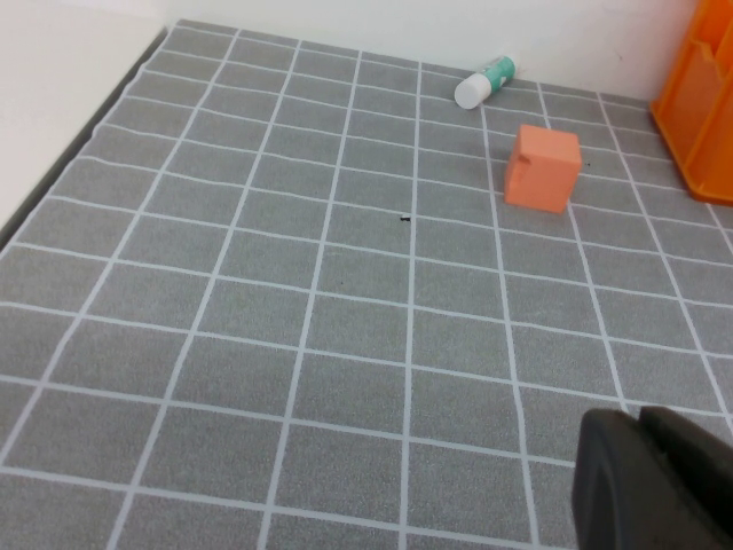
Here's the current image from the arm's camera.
Depth-wise, which is further back, the surface at (450, 277) or the surface at (457, 532)? Return JSON.
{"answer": "surface at (450, 277)"}
Tell me which of the surface at (531, 437) and the surface at (613, 441) sits nearer to the lens. Return JSON.
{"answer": "surface at (613, 441)"}
Which is closer to where the photo was taken from, the surface at (284, 154) or the surface at (361, 246)? Return JSON.
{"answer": "surface at (361, 246)"}
From the camera, how far is the surface at (246, 301) (mm)? Return JSON.
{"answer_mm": 327}
If you stretched a string from the surface at (531, 437) straight to the surface at (284, 154), how long would it be (mm)? Return JSON.
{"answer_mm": 232}
